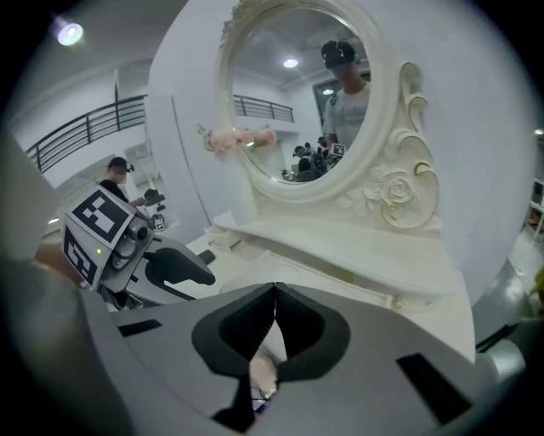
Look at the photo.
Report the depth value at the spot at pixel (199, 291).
Estimated at 29.9 centimeters.
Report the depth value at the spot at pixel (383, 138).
Estimated at 16.0 centimeters.
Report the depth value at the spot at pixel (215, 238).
Estimated at 43.3 centimeters.
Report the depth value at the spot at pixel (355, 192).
Estimated at 24.6 centimeters.
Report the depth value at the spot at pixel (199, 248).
Estimated at 51.6 centimeters.
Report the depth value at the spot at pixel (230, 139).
Estimated at 31.8 centimeters.
